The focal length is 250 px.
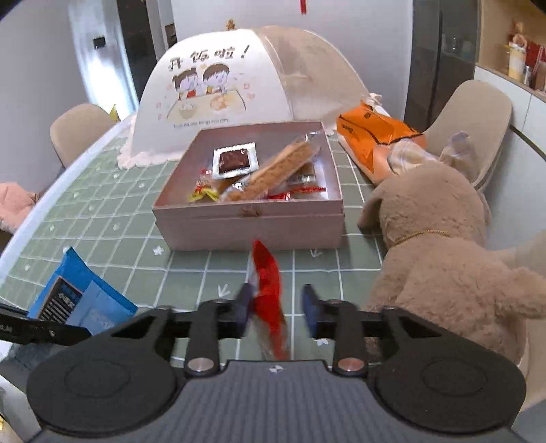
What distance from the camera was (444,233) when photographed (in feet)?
0.552

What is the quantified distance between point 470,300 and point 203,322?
13.0cm

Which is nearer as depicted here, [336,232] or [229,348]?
[229,348]

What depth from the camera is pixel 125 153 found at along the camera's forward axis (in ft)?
1.678

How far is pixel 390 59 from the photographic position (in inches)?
59.92

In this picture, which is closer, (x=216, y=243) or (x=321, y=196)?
(x=216, y=243)

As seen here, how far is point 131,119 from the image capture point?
74.2 centimetres

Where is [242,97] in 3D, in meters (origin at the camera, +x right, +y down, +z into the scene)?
(-0.061, -0.247, 0.428)

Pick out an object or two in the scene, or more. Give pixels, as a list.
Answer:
- red foil snack pouch (270, 290)

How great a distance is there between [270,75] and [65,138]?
3.303ft

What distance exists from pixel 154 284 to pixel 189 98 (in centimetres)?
37.2

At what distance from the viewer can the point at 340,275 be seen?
25.2 centimetres

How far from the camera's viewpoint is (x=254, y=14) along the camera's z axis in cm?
137.4

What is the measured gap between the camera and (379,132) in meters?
0.330

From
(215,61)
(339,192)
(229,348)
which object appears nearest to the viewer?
(229,348)

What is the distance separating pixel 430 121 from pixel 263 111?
1573 mm

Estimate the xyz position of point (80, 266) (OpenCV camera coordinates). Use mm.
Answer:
(-176, 33, 178)

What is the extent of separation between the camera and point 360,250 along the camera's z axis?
0.273m
